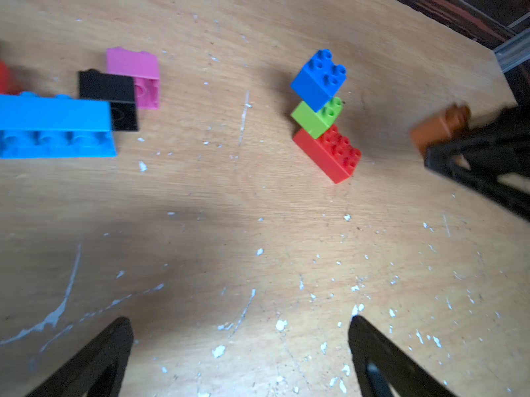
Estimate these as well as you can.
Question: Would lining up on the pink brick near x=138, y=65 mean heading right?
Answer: no

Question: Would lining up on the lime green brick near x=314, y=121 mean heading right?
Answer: yes

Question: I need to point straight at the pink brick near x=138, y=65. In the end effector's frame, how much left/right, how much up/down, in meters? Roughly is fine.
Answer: left 0.06 m / up 0.10 m

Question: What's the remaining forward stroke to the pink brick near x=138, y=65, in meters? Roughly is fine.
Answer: 0.11 m

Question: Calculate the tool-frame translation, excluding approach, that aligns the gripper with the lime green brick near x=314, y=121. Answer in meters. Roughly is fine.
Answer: right 0.07 m / up 0.06 m

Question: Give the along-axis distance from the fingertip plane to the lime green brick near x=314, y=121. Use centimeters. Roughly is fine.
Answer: 14 cm

